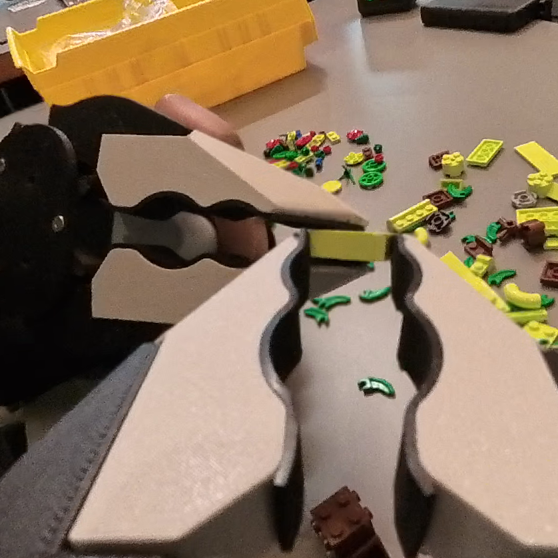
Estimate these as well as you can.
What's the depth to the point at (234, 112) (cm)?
approx. 58.6 cm
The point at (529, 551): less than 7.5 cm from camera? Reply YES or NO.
YES
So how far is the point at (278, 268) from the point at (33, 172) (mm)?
approx. 137 mm
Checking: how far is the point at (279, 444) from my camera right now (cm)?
approx. 7.6 cm
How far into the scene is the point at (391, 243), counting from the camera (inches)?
approx. 5.6 in
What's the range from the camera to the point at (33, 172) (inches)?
approx. 8.4 in
